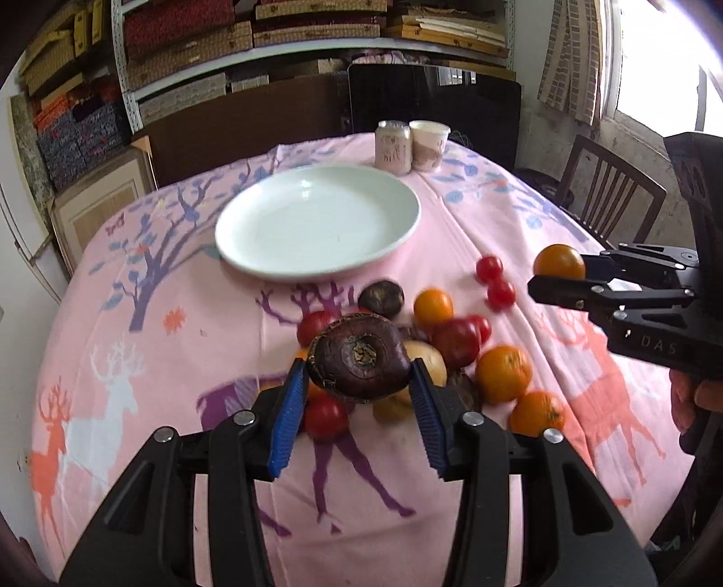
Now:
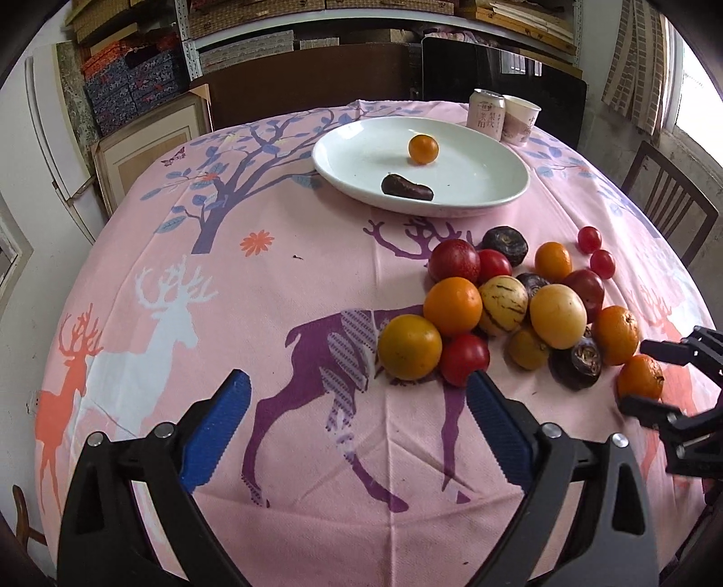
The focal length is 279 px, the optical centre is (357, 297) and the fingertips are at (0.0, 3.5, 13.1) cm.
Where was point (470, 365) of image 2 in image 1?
[324, 425]
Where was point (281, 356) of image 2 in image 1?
[194, 418]
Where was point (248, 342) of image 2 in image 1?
[171, 407]
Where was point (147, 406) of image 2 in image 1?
[110, 459]
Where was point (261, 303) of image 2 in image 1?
[178, 374]
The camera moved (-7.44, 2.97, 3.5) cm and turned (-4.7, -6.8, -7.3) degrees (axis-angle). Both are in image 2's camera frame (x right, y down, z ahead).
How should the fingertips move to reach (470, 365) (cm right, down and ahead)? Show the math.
Match in image 1: (324, 425)
Lens distortion: too large to triangulate
Estimated depth ≈ 14.6 cm
Right of the camera ≈ 6.4 cm
Down from the camera ≈ 3.8 cm
Offset = (right, down, depth) - fingertips = (6.4, 3.8, 14.6) - (0.0, 3.5, 13.1) = (6.4, 0.3, 1.5) cm
Between the fingers? no
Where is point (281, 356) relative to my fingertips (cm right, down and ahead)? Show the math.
Match in image 1: (194, 418)
Lens distortion: too large to triangulate
Estimated depth ≈ 17.5 cm
Right of the camera ≈ -5.0 cm
Down from the camera ≈ 3.9 cm
Offset = (right, down, depth) - fingertips = (-5.0, 3.9, 17.5) - (0.0, 3.5, 13.1) = (-5.0, 0.4, 4.4) cm
Between the fingers? no
